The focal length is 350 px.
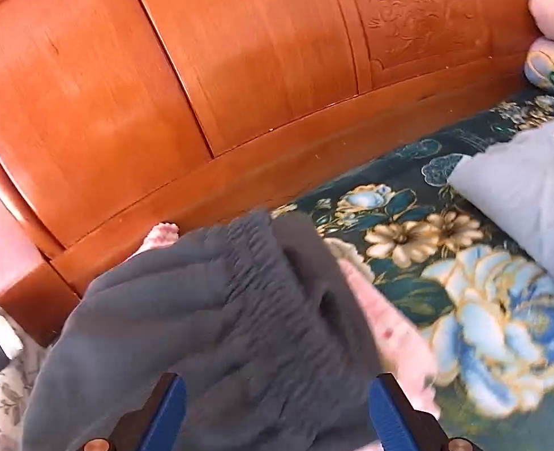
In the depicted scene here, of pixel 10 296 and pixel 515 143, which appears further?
pixel 10 296

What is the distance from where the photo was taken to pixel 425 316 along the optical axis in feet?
1.051

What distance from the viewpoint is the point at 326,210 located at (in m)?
0.507

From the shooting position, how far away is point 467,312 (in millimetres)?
308

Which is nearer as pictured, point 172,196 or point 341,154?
point 172,196

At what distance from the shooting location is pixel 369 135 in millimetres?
584

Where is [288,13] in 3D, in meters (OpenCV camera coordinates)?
(0.016, -0.314, 0.441)

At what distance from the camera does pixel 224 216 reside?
550 mm

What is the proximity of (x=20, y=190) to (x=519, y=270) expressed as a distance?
65.4 cm

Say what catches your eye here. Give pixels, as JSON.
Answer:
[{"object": "waistband", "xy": [277, 290]}]

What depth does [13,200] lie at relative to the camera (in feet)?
1.331

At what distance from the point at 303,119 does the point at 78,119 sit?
327mm

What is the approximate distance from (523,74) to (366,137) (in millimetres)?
544

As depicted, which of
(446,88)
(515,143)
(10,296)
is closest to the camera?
(515,143)

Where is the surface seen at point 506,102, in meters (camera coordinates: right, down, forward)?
(0.532, -0.319, 0.660)

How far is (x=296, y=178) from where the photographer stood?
0.567 m

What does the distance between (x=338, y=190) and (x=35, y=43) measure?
49.7cm

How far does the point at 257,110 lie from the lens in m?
0.493
